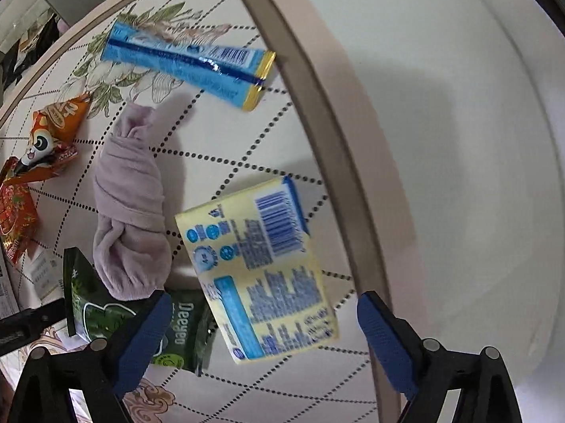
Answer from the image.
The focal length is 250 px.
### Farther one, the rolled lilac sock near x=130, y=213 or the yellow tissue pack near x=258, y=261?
the rolled lilac sock

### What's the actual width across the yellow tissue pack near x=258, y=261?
55mm

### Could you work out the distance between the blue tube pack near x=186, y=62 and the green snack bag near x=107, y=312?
169mm

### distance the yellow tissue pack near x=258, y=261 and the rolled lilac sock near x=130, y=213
84mm

